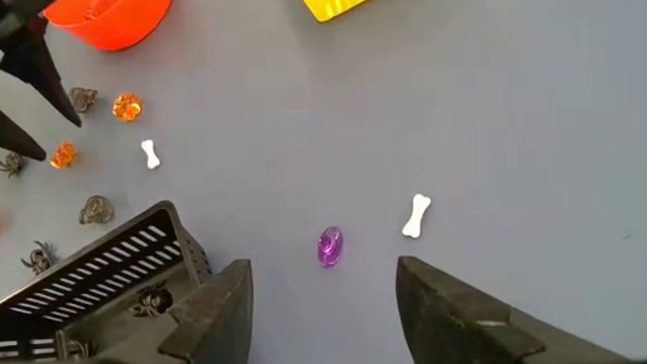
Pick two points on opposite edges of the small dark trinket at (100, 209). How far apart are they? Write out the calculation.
True span ≈ 2.5 cm
Endpoints: (81, 209), (113, 209)
Span in pixels = 113 - 81 = 32 px
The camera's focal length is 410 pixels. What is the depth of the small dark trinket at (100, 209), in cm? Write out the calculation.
Distance = focal length × true span / span in pixels = 410 × 2.5 / 32 = 32.0 cm
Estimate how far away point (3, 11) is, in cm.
24.4
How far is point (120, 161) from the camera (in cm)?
32.8
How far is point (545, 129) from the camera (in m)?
0.227
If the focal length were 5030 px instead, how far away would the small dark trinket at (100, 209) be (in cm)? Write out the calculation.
Distance = focal length × true span / span in pixels = 5030 × 2.5 / 32 = 393.0 cm
